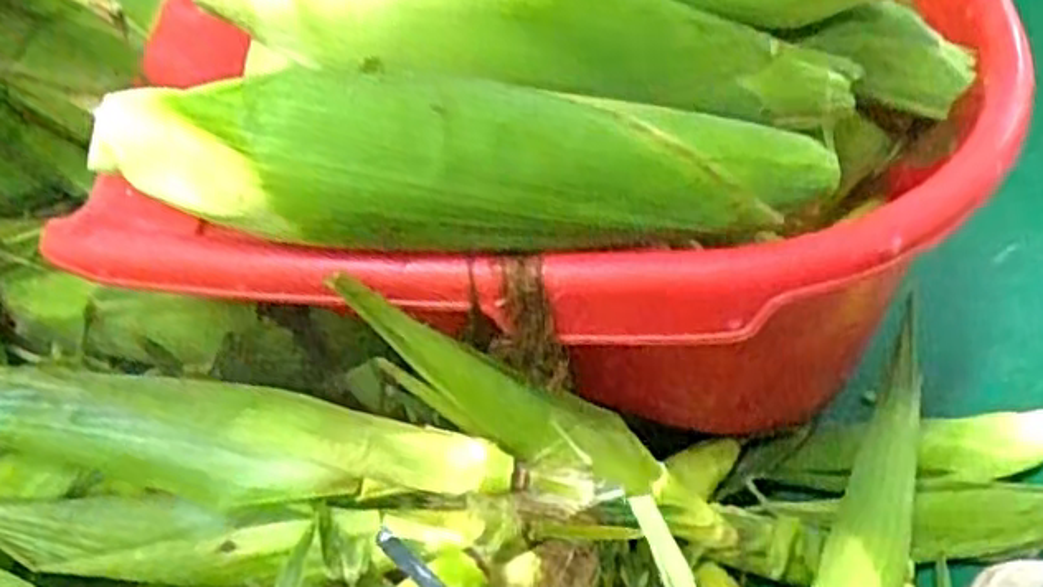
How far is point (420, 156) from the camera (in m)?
0.349
